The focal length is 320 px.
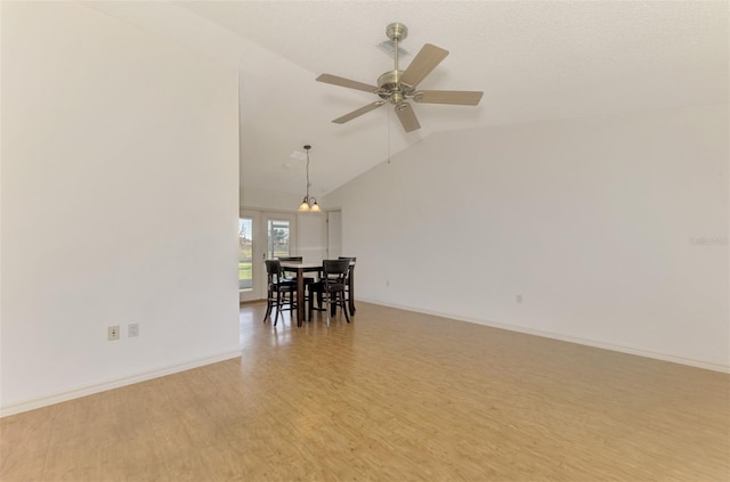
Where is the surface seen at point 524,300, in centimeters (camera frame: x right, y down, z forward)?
(216, 81, 441)

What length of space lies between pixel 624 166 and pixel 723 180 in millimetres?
783

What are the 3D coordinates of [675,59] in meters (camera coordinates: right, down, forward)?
(2.58, -1.51, 2.69)

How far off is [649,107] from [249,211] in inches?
244

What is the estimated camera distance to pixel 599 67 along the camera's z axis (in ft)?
9.63

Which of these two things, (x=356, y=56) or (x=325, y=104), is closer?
(x=356, y=56)

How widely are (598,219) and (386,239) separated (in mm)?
3404

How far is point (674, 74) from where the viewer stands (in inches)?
113

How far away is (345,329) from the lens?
4492 millimetres

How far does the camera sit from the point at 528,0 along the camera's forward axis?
7.47 ft

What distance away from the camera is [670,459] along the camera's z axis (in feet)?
5.95

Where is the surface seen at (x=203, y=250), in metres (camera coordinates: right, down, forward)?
(-1.60, 0.09, 3.22)

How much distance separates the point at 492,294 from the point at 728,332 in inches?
90.3

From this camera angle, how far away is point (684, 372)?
10.1 ft

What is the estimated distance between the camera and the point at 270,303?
16.1 ft

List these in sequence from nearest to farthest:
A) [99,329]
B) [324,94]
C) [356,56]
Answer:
[99,329]
[356,56]
[324,94]

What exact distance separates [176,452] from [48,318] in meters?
1.52

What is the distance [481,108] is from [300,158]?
3.01 m

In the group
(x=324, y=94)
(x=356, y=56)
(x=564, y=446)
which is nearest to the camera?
(x=564, y=446)

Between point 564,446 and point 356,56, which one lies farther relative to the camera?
point 356,56

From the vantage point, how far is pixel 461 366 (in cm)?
318

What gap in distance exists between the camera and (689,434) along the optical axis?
205 cm
